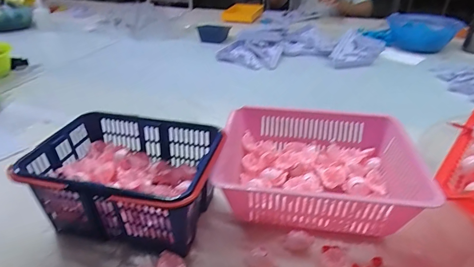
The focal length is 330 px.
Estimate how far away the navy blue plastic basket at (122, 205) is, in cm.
45.3
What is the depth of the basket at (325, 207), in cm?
48.6
